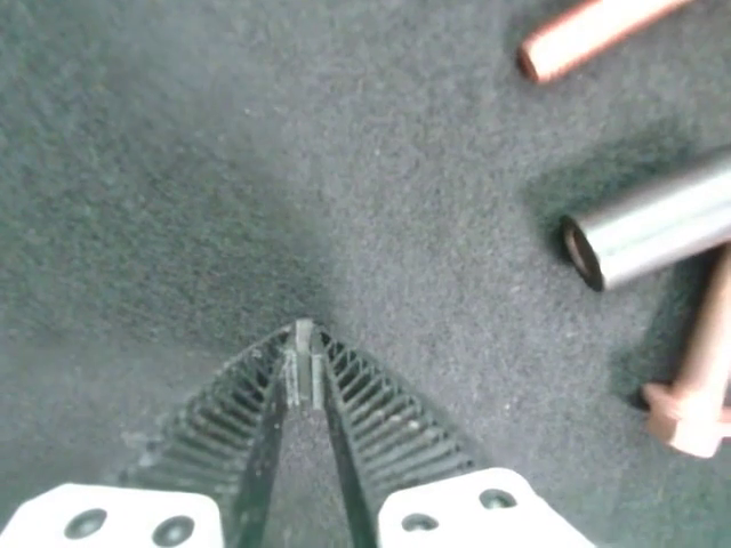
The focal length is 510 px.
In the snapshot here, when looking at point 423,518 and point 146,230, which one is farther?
point 146,230

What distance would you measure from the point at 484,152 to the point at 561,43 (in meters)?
0.03

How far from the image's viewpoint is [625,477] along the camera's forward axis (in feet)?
0.51

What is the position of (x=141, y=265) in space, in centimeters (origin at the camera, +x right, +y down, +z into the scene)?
(-5.6, -0.2, 13.0)

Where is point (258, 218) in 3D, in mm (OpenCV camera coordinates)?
(-26, -13, 127)

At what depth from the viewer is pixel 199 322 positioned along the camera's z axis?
0.14 meters

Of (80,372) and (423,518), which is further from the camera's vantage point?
(80,372)

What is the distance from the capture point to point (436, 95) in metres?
0.12

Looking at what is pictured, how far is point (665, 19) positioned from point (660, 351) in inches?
3.30

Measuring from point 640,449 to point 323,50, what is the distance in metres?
0.14

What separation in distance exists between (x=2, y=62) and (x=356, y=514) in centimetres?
12.1

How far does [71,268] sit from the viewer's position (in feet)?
0.43

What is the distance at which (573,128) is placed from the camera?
12.3cm

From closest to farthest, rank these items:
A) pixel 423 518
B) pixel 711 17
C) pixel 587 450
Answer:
pixel 423 518 → pixel 711 17 → pixel 587 450

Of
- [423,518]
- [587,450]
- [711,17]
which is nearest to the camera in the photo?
[423,518]

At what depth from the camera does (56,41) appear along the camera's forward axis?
11.3 cm

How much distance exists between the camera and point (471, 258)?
0.13m

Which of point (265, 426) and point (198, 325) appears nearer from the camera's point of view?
point (265, 426)

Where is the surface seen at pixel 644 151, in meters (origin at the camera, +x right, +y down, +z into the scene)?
(0.067, -0.029, 0.125)

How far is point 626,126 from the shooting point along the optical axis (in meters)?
0.12

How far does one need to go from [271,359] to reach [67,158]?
6.7cm

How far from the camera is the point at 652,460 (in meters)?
0.15
